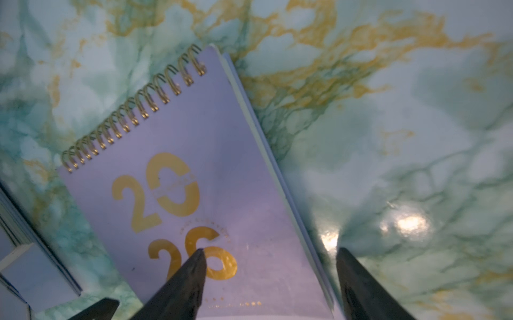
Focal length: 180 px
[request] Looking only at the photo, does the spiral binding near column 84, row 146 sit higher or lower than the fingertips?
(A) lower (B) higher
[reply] B
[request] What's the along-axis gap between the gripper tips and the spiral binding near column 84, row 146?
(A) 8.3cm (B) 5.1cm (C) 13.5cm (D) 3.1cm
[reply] B
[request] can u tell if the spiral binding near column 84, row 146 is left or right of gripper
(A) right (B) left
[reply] B
